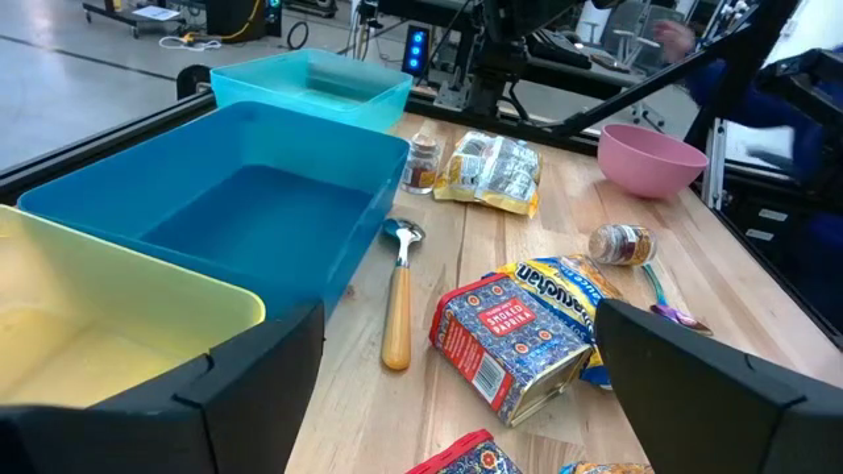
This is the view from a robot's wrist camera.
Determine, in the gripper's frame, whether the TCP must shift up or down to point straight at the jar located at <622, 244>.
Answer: Move the gripper down.
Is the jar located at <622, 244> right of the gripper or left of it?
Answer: Right, judging by the image.
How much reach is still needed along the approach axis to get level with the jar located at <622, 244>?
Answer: Estimated 0.298 m.
